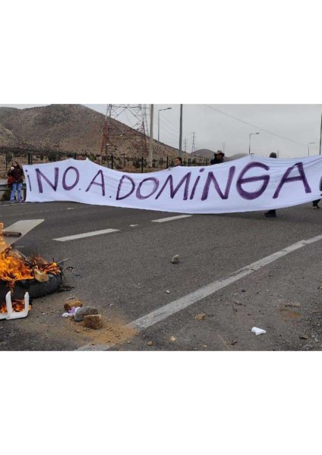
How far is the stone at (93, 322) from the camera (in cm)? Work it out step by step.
Edges: (83, 321), (103, 321)
Real span: about 18.3 cm
Span in the image = 103 - 83 = 20 px
Focal length: about 430 px
Distance = focal length * real span / span in the image = 430 * 18.3 / 20 = 393.4 cm
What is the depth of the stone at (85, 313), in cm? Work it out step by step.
Edges: (73, 319), (96, 308)
Real span: about 23.8 cm
Span in the image = sqrt((96 - 73)^2 + (319 - 308)^2) = 25 px
Distance = focal length * real span / span in the image = 430 * 23.8 / 25 = 409.4 cm
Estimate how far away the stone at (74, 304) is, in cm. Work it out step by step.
Edges: (63, 307), (81, 301)
Real span: about 19.0 cm
Span in the image = sqrt((81 - 63)^2 + (307 - 301)^2) = 19 px
Distance = focal length * real span / span in the image = 430 * 19.0 / 19 = 430.0 cm
